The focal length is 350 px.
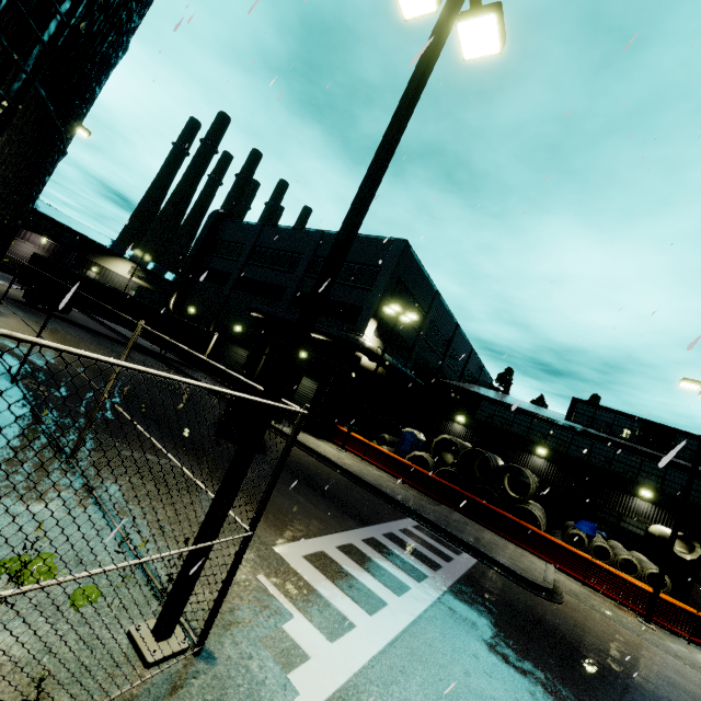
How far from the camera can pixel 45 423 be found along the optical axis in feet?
26.2

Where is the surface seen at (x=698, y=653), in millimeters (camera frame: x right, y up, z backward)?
(12875, -11213, -12977)

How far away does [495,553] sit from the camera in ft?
45.0

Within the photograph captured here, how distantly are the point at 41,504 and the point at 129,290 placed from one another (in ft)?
193

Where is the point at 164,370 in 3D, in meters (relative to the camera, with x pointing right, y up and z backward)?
(-12.63, -1.38, -23.84)

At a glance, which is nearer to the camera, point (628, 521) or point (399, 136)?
point (399, 136)

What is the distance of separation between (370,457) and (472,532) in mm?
7731

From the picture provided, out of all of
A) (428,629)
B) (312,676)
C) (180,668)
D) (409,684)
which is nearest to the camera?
(180,668)

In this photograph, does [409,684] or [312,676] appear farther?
[409,684]

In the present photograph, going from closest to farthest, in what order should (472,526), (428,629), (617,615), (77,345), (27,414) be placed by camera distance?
(428,629)
(27,414)
(617,615)
(472,526)
(77,345)

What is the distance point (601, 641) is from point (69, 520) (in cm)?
1410

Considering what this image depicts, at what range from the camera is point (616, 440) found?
2312cm

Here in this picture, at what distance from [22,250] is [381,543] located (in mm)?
59282

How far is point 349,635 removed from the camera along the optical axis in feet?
19.0

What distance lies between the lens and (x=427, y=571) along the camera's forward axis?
32.3 feet

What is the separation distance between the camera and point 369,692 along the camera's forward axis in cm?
484

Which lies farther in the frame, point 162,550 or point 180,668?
point 162,550

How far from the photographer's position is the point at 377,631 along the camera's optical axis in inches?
245

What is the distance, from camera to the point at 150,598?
183 inches

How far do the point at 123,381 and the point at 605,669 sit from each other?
19215mm

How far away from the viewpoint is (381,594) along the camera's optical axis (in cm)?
755

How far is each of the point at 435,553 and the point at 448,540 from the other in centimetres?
223

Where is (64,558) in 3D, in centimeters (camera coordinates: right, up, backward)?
(-381, -276, -466)
